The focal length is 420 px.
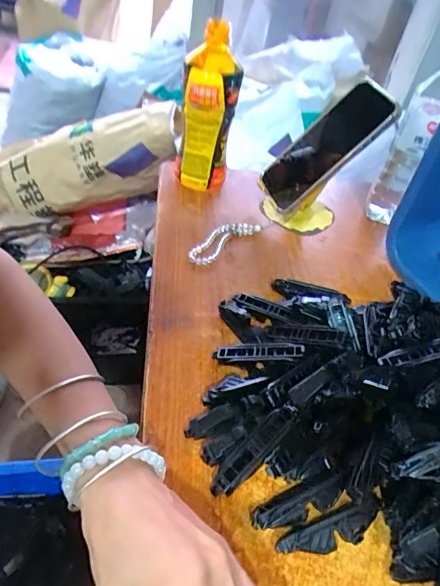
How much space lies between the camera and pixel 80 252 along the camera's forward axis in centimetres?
81.3

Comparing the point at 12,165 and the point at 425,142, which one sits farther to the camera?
the point at 12,165

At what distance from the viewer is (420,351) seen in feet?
1.123

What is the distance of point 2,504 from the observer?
575 mm

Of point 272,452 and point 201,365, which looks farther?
point 201,365

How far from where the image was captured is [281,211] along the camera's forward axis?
0.518m

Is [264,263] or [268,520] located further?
[264,263]

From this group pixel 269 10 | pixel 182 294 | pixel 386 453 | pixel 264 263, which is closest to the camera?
pixel 386 453

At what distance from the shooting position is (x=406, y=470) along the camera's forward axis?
0.292 meters

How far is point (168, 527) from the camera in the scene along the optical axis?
0.218m

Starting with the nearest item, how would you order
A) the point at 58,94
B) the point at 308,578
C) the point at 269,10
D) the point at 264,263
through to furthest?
1. the point at 308,578
2. the point at 264,263
3. the point at 58,94
4. the point at 269,10

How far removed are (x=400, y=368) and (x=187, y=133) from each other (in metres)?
0.370

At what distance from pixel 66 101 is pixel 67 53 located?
200 mm

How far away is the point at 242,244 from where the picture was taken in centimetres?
50.4

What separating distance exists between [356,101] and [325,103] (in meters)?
0.654

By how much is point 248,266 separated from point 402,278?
0.593ft

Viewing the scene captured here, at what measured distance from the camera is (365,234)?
1.850ft

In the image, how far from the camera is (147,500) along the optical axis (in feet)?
0.757

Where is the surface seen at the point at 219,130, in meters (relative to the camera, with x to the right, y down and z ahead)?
(0.000, -0.200, 0.517)

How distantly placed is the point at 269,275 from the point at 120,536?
30.8 cm

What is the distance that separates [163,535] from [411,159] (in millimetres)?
509

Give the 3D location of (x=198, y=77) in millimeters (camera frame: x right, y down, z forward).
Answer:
(-24, -241, 470)

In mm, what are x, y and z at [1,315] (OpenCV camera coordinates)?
(-151, 16, 291)
